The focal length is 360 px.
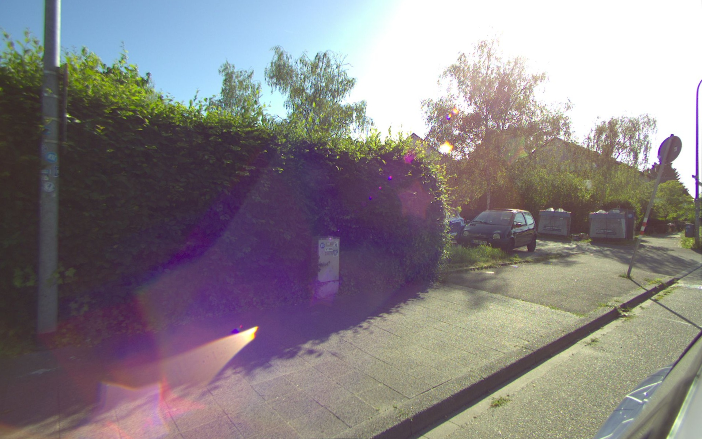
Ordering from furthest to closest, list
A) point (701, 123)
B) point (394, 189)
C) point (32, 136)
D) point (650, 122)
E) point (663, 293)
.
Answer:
point (650, 122)
point (701, 123)
point (663, 293)
point (394, 189)
point (32, 136)

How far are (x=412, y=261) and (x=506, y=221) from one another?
21.4ft

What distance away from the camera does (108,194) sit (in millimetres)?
3755

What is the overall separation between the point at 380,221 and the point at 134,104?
154 inches

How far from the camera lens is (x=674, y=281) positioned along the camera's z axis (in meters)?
8.53

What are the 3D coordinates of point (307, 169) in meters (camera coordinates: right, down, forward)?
(-0.57, -0.65, 5.35)

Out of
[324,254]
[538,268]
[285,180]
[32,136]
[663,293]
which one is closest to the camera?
[32,136]

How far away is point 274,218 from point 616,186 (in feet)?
81.4

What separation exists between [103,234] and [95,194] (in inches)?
16.4

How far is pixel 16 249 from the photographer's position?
11.0ft

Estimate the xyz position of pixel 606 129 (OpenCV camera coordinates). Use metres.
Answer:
(15.77, -4.99, 22.01)

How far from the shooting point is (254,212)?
4.93 meters

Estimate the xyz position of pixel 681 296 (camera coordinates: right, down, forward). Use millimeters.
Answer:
(6419, 1492, 6947)

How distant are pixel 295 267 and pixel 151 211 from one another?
7.16ft

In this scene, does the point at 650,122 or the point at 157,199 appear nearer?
the point at 157,199

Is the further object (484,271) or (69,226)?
(484,271)

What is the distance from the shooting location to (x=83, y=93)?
12.8 feet

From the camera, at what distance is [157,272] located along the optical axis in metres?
4.43

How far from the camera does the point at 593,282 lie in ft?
23.9

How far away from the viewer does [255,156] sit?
4924 millimetres

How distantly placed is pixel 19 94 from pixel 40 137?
1.44 feet

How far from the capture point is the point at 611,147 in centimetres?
2286

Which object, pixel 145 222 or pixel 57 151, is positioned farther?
pixel 145 222
